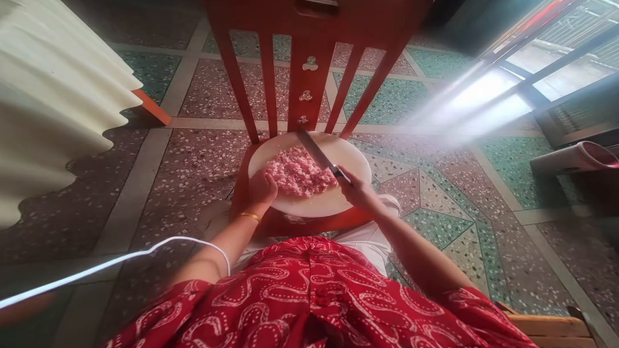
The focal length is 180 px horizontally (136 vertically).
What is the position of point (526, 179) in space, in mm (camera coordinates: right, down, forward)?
(1823, 56, 1404)

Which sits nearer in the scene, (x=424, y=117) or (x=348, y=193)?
(x=348, y=193)

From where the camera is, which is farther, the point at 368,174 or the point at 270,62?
the point at 368,174

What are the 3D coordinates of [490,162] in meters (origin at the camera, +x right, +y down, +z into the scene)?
(1.490, -0.124, 1.385)

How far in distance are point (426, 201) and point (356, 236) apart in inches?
31.26

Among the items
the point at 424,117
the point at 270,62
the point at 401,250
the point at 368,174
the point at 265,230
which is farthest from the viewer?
the point at 424,117

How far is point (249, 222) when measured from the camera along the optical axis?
39.0 centimetres

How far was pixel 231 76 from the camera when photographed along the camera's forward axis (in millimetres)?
375

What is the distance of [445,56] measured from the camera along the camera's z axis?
199.8 cm

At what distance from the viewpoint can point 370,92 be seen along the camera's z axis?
0.47 meters

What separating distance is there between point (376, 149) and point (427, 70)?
5.470 feet

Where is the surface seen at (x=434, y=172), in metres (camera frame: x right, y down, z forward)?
(0.876, -0.017, 1.208)

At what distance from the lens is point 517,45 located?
206.8 centimetres

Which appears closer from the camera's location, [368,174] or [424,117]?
[368,174]

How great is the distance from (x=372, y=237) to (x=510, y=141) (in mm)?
2150

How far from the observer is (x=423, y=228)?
100.6 centimetres

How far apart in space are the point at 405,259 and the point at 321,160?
292 millimetres

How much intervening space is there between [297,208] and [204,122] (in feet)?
3.40

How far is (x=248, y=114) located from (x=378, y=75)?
1.220 feet

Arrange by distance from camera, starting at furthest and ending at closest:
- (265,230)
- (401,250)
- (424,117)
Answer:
(424,117) → (265,230) → (401,250)

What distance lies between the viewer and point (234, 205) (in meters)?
0.51

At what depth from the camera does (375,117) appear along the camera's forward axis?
135.0 cm

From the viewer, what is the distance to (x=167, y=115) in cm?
103.2
